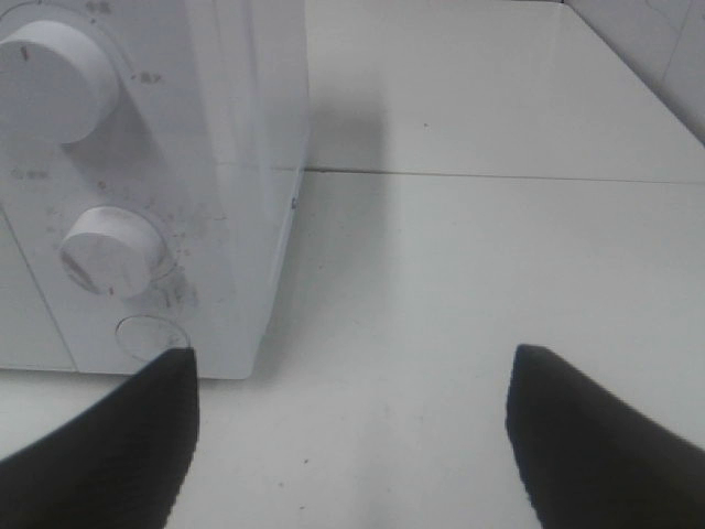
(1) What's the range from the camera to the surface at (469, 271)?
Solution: 39.6cm
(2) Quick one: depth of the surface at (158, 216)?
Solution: 22.7cm
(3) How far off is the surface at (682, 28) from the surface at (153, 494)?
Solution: 69.5cm
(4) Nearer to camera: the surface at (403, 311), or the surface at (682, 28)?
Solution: the surface at (403, 311)
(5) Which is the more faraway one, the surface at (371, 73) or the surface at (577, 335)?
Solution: the surface at (371, 73)
